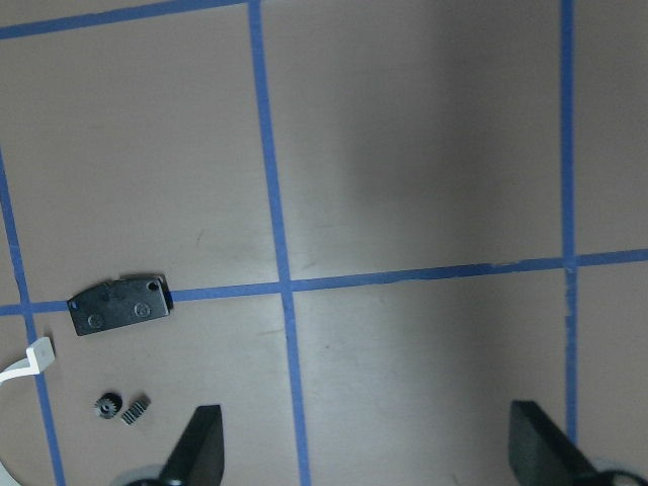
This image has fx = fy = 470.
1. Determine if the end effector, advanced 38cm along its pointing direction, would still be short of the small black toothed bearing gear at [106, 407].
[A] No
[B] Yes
A
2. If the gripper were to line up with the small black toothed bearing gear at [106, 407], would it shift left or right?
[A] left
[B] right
A
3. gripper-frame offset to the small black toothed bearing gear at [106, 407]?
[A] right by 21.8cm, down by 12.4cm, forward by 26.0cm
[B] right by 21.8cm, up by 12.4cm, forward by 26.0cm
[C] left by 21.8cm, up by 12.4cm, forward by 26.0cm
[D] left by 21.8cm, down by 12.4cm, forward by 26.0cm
D
